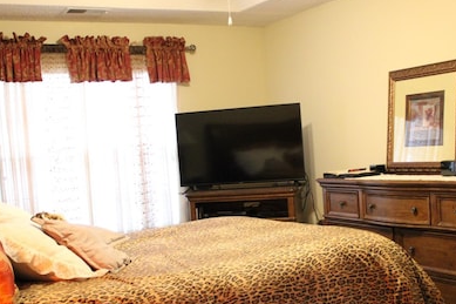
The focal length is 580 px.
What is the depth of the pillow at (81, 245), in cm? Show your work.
Edge pixels: (31, 219), (130, 261)
Physical size: about 43.4 cm
Apparent size = sqrt((130 - 31)^2 + (261 - 219)^2) = 108 px
Depth = focal length * physical size / apparent size = 580 * 43.4 / 108 = 233.1 cm
